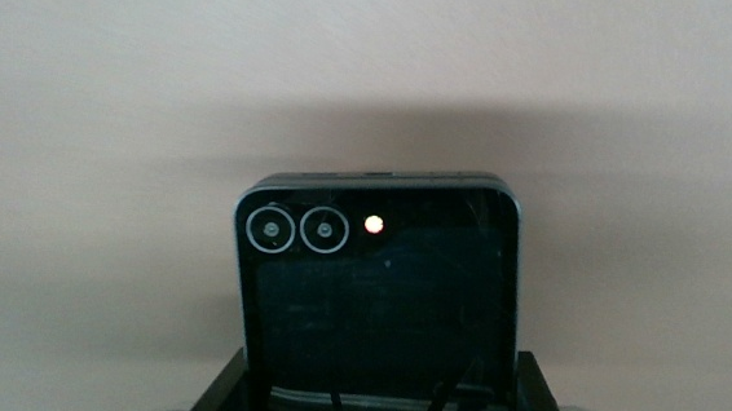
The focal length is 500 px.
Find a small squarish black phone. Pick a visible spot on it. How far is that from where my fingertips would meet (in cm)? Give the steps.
Where the fingertips would meet: pixel (386, 368), depth ≈ 16.4 cm
Small squarish black phone: pixel (380, 275), depth ≈ 12.6 cm
Forward = object depth - fingertip depth = 12.6 - 16.4 = -3.8 cm
Right of the fingertips ≈ 0.1 cm
Down from the fingertips ≈ -3.8 cm
Total distance = √(forward² + right² + down²) = √((-3.8)² + 0.1² + (-3.8)²) = 5.4 cm
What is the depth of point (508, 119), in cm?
19.0
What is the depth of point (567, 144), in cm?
19.4
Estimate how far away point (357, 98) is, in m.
0.185
